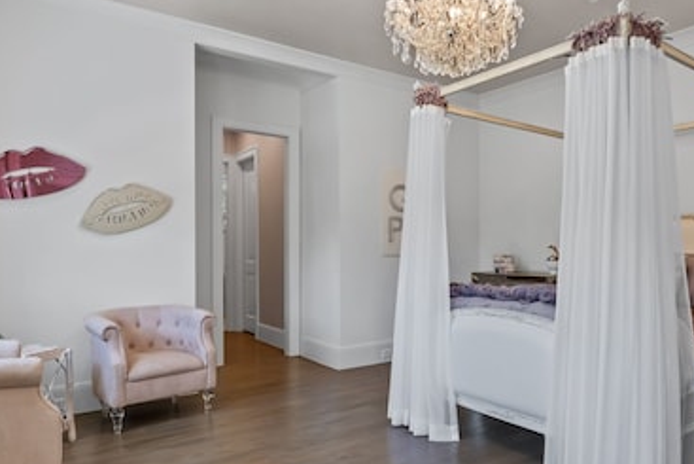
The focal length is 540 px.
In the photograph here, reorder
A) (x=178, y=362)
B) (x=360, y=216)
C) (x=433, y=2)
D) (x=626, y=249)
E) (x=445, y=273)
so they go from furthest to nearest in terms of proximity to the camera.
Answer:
(x=360, y=216) → (x=178, y=362) → (x=445, y=273) → (x=433, y=2) → (x=626, y=249)

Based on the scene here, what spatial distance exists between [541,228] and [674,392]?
3.74 m

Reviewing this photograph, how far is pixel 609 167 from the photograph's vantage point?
238 centimetres

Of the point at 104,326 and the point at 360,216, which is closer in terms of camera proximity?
the point at 104,326

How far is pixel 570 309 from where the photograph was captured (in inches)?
98.3

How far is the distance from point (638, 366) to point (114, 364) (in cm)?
332

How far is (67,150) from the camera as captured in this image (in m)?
4.53

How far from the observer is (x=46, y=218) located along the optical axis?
4.47 m

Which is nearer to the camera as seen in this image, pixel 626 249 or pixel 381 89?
pixel 626 249

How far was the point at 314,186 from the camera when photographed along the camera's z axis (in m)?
6.11

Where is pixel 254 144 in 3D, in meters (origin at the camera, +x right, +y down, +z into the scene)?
(-1.20, -1.19, 7.88)

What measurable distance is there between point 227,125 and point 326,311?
7.23 ft

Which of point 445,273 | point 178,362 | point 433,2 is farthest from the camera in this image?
point 178,362

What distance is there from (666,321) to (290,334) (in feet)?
15.2

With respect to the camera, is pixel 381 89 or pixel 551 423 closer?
pixel 551 423

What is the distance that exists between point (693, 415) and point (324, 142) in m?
4.48

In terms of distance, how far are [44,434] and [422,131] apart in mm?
2636

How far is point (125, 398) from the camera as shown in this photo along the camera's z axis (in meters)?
3.93

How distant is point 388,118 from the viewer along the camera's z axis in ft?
19.7

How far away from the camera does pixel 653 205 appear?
2284 millimetres

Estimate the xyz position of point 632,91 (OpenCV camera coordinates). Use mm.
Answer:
(1359, -668, 2371)

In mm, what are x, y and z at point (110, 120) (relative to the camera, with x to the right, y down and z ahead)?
(-1788, -862, 4671)

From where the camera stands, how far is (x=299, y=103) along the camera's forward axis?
6.36 metres
